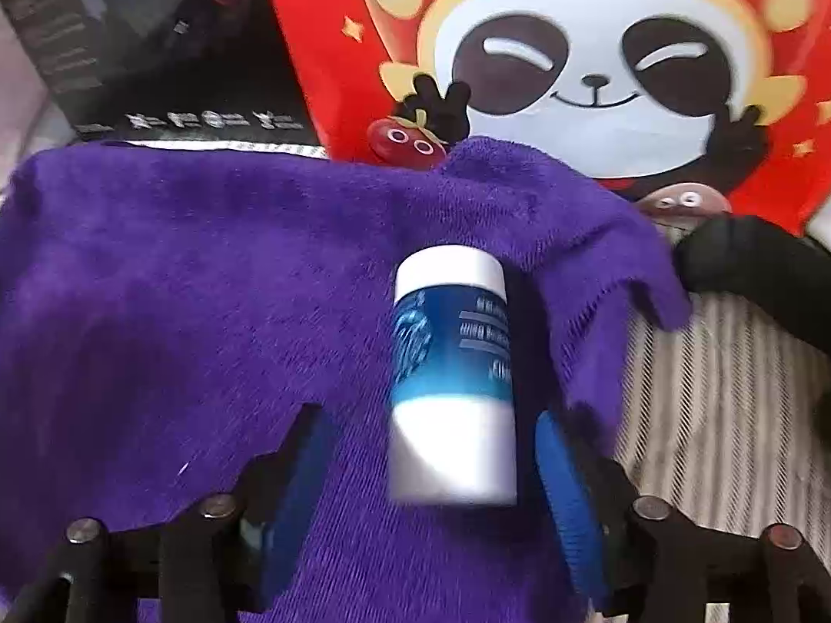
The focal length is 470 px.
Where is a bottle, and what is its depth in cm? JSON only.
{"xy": [453, 409], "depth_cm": 12.1}
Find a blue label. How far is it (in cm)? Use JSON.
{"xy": [453, 336], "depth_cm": 13.1}
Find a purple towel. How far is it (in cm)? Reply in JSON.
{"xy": [137, 329], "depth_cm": 17.8}
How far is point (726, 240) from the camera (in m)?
0.156
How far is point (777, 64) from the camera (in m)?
0.107
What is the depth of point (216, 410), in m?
0.158
